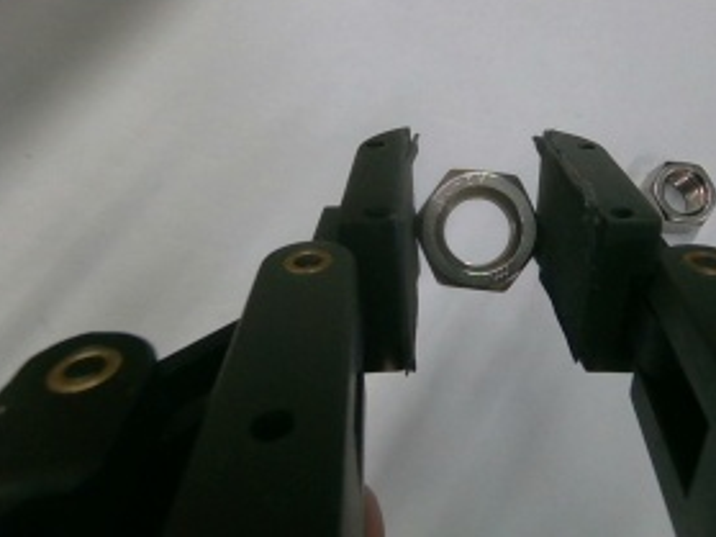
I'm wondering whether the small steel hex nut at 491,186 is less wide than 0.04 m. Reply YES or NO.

YES

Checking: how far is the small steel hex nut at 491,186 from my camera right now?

0.091 m

